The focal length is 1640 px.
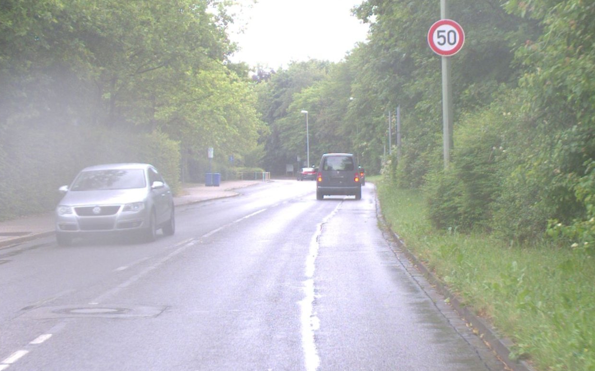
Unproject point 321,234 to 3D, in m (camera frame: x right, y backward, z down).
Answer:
(0.39, -26.75, 0.79)

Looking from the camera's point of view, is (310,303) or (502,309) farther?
(310,303)

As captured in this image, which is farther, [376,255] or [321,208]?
[321,208]

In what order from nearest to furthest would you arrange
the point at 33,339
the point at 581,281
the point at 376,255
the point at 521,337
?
the point at 521,337, the point at 33,339, the point at 581,281, the point at 376,255

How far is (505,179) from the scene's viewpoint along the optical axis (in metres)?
22.2

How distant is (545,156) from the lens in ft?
61.7

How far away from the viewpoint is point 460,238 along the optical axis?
22324mm

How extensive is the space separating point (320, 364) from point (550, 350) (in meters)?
1.68

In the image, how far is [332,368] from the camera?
456 inches

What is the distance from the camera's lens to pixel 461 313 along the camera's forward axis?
1557 centimetres

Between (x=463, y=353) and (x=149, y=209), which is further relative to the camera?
(x=149, y=209)

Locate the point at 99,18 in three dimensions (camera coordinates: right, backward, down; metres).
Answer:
(-5.07, -41.79, -4.23)

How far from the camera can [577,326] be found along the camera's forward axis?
10854mm

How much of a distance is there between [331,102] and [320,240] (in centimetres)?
342

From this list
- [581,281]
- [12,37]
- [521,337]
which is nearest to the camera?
[521,337]

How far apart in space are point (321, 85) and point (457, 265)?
25.9 feet

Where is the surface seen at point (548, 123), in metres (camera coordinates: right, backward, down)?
(2.80, -18.32, -0.69)

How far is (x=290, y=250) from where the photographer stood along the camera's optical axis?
85.2 feet

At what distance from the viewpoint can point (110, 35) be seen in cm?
4453

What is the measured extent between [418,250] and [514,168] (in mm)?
3349

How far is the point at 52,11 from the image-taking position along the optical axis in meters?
36.8

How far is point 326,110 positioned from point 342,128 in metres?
0.39

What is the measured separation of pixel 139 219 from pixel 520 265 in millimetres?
13463
